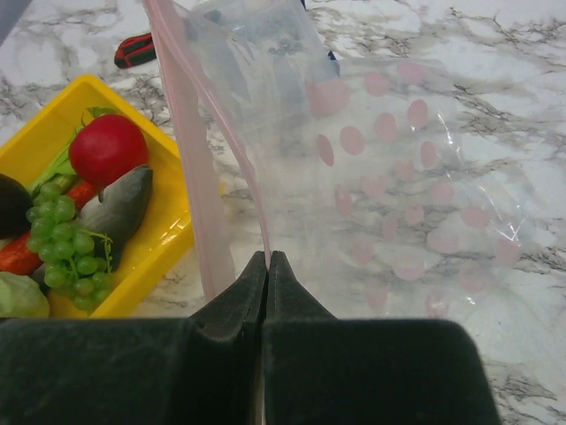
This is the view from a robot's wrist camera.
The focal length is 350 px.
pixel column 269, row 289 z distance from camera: 10 cm
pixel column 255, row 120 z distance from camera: 40 cm
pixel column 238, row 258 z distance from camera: 37 cm
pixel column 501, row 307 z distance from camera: 32 cm
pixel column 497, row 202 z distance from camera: 36 cm
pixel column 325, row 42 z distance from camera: 45 cm
